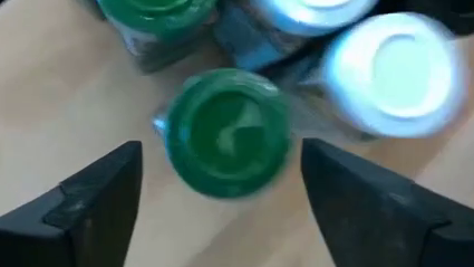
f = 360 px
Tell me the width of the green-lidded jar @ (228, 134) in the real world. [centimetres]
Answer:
~4.2 cm
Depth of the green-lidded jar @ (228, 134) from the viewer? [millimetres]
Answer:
~119 mm
